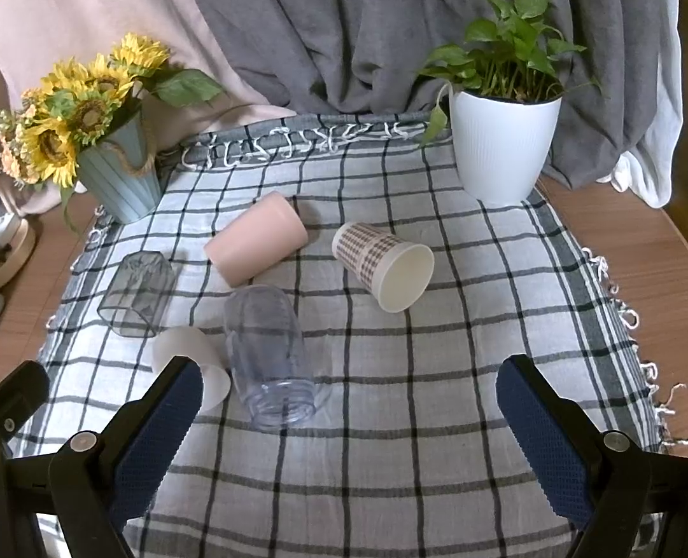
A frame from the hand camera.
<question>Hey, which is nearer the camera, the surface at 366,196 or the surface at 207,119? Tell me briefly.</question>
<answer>The surface at 366,196, by the look of it.</answer>
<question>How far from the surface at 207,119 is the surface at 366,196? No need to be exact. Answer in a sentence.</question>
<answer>My estimate is 32 cm.</answer>
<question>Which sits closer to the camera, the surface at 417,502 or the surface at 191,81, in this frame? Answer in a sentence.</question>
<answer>The surface at 417,502 is nearer the lens.</answer>
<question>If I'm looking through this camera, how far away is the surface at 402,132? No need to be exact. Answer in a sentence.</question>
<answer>It's about 59 cm away.</answer>
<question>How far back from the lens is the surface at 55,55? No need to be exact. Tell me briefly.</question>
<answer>Estimated at 43 cm.</answer>
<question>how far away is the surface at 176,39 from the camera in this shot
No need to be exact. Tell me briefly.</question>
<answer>Depth: 47 cm.</answer>
